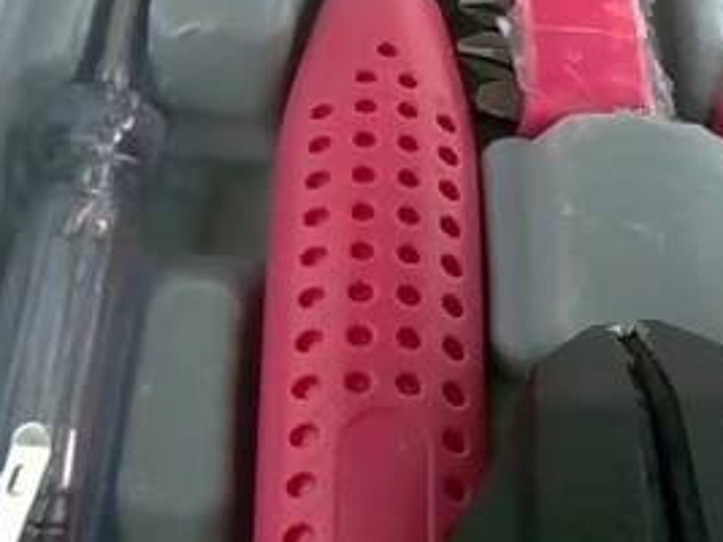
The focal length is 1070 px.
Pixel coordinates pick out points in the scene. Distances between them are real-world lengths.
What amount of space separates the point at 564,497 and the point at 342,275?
3.7 centimetres

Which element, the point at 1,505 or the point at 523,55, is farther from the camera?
the point at 523,55

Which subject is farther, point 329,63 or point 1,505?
point 329,63

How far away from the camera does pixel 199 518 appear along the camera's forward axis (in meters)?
0.091

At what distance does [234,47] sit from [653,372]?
5.8 cm

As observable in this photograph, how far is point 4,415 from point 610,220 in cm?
5.8

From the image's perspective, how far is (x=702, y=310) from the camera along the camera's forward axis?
0.331ft

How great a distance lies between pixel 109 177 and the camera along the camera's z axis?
0.342 ft

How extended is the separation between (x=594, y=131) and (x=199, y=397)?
0.160ft

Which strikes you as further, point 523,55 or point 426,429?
point 523,55

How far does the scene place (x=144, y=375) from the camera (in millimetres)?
96

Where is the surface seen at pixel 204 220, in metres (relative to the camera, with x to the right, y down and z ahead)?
(-0.016, -0.005, 0.115)

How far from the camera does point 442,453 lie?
0.302 ft

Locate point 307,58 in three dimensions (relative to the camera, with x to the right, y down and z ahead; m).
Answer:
(-0.005, -0.023, 0.116)

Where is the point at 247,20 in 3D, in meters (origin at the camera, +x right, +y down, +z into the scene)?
(-0.012, -0.027, 0.116)

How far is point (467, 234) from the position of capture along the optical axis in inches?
4.17

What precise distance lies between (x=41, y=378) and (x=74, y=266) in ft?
0.036

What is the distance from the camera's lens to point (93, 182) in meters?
0.103

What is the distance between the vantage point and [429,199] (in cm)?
10.5

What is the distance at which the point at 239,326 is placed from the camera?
10.1 centimetres

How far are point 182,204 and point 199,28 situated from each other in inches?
0.72
